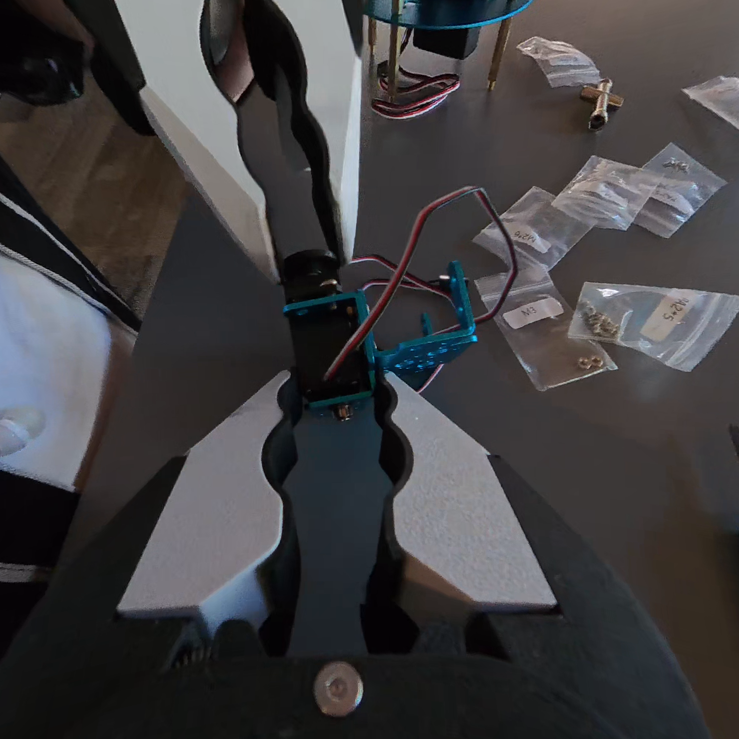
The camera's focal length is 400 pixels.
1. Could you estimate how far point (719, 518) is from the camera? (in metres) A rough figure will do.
0.15 m
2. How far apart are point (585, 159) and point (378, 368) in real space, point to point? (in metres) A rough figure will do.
0.22 m
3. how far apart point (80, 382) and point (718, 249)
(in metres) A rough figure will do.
0.31 m
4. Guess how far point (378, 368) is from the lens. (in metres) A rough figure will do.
0.14 m
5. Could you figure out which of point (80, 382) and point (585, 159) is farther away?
point (585, 159)
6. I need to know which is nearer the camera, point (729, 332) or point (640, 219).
point (729, 332)
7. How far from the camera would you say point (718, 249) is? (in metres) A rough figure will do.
0.23 m
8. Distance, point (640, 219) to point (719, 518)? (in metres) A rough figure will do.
0.16 m
